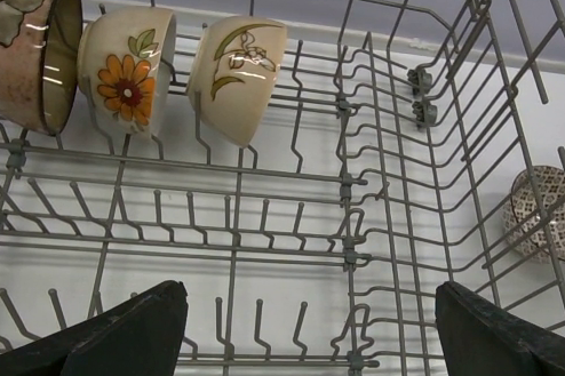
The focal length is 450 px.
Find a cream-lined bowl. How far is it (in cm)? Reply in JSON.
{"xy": [240, 53], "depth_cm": 35.3}
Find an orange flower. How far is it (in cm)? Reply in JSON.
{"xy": [126, 88], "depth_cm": 34.8}
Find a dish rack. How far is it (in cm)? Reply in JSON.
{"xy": [311, 241], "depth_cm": 43.7}
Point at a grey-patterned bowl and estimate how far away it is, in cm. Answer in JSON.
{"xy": [552, 184], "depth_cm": 50.6}
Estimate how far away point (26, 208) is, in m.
0.385
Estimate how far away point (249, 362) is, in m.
0.370
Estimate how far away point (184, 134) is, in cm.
45.3
